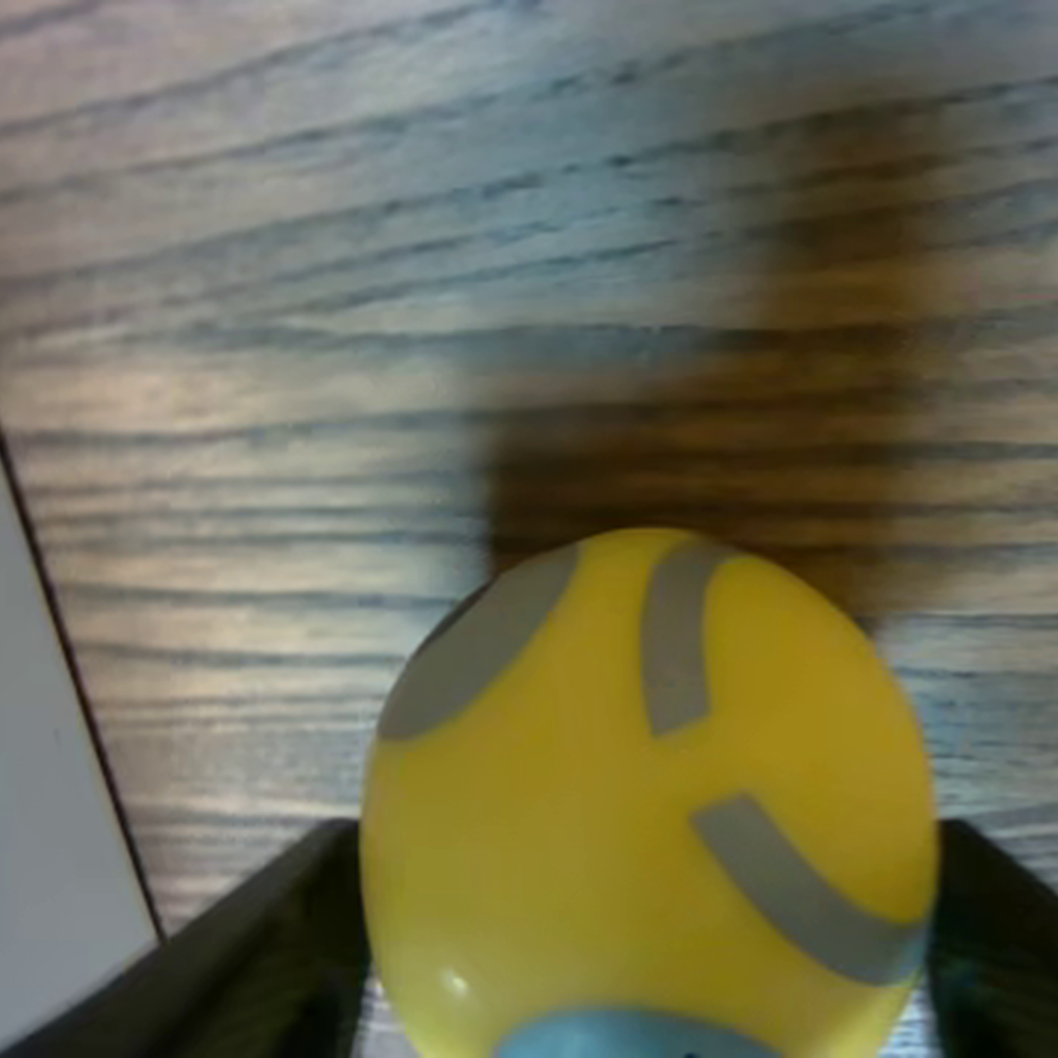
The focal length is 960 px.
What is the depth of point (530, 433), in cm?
11.1
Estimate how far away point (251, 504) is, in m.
0.120
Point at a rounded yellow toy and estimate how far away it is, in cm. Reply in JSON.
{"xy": [650, 821], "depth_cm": 7.2}
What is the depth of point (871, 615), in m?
0.116
